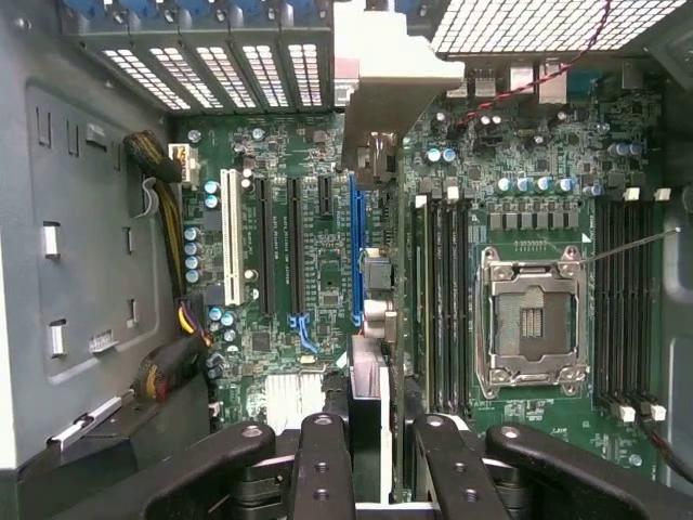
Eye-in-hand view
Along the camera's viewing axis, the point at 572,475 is 88 mm out.
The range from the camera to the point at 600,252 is 280 mm.
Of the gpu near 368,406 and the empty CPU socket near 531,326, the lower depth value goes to the gpu.
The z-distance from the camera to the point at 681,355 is 277 mm.
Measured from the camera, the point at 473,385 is 288 mm away.
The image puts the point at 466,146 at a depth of 281 mm.
